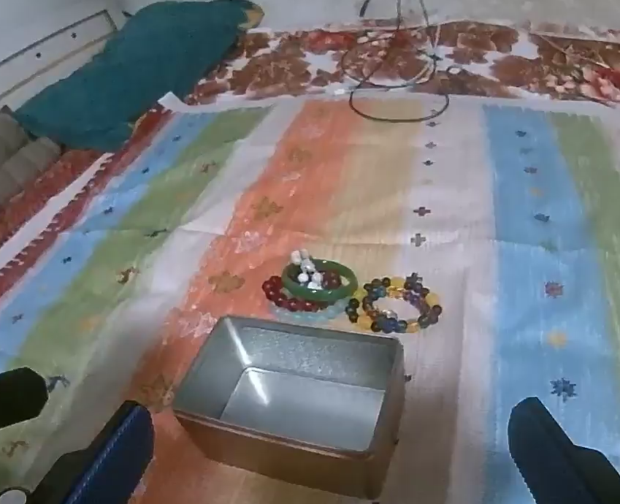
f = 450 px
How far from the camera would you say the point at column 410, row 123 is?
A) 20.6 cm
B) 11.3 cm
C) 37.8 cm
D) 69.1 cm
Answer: D)
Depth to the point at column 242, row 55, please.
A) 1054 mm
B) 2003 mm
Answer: A)
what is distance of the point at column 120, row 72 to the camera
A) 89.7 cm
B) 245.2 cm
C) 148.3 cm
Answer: A)
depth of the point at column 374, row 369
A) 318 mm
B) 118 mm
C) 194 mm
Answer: A)
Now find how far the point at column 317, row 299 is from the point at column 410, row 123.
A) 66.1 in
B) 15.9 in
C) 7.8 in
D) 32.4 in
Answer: B)
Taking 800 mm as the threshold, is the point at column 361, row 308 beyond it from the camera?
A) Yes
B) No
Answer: B)
